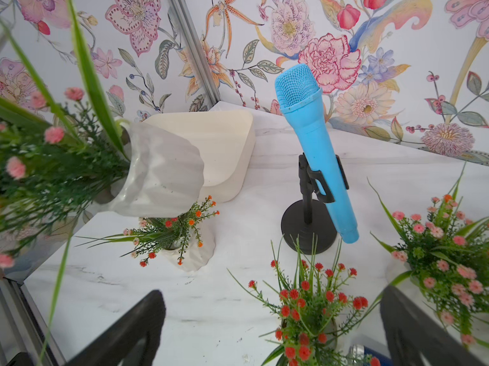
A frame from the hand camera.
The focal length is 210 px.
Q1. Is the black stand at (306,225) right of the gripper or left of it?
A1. right

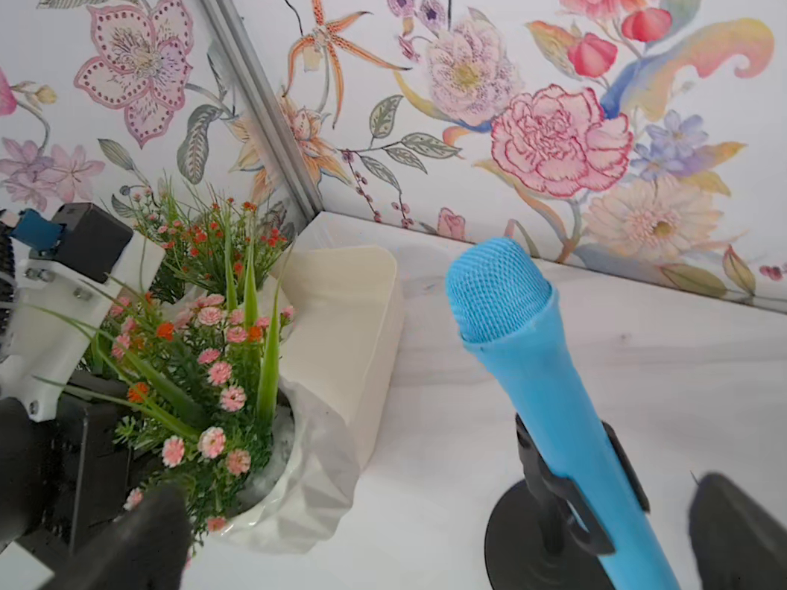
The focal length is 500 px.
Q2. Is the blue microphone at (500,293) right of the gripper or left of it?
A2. right

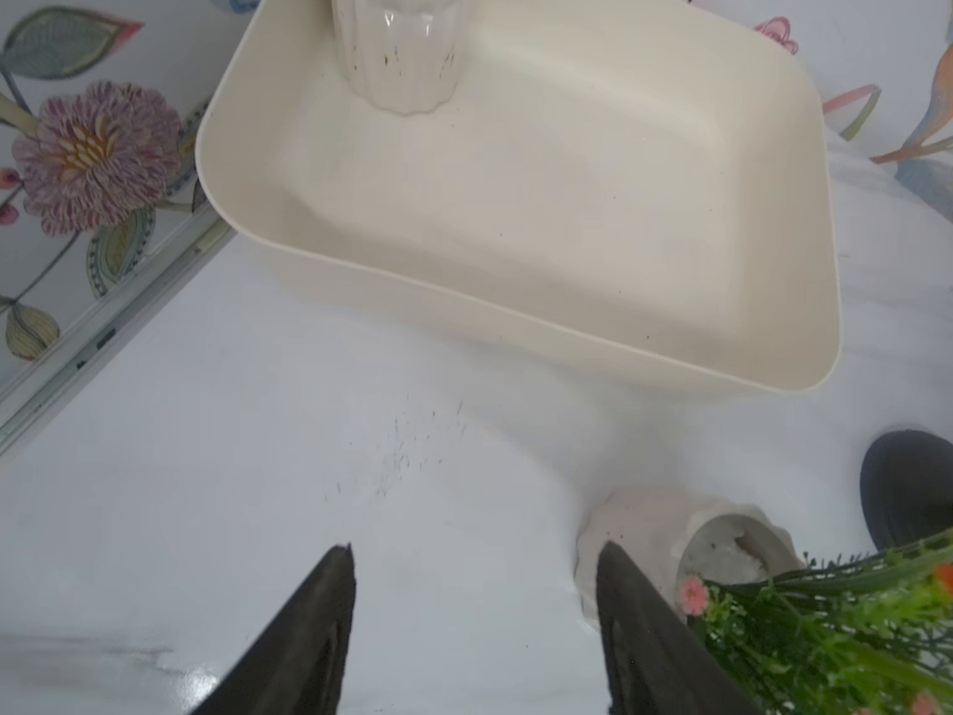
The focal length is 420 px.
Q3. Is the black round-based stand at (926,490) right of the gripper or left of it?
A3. right

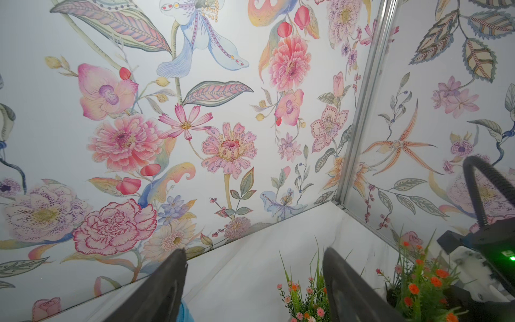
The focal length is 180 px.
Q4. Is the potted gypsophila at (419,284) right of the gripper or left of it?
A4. right

